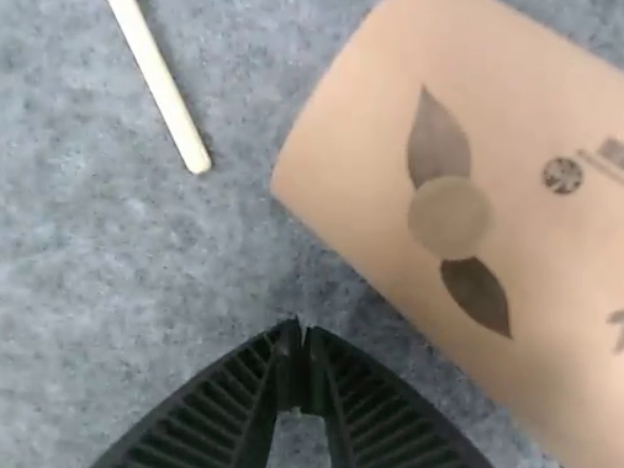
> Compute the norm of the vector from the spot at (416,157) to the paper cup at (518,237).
0.020 m
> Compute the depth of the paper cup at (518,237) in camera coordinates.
0.082 m
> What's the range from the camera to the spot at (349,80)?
0.087 m
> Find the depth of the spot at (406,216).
0.088 m
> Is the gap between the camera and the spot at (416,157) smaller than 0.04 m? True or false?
false
